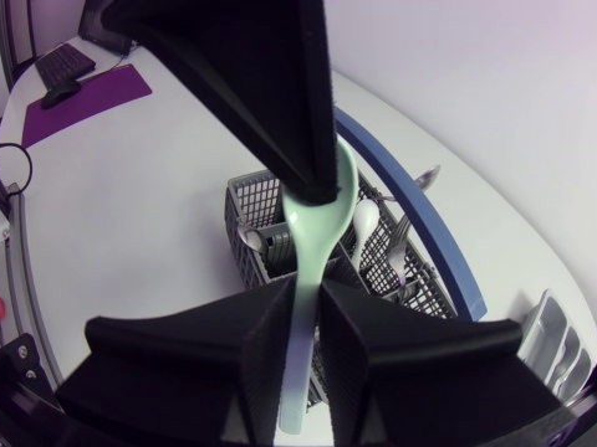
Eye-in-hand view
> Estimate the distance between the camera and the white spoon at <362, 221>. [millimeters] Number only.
288
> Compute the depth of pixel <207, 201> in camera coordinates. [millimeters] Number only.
398
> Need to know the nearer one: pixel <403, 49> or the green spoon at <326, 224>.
green spoon at <326, 224>
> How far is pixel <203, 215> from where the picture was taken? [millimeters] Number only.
382
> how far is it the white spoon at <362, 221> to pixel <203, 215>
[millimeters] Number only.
221
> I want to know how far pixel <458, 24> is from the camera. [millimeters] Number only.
460
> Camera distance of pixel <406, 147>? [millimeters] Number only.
597
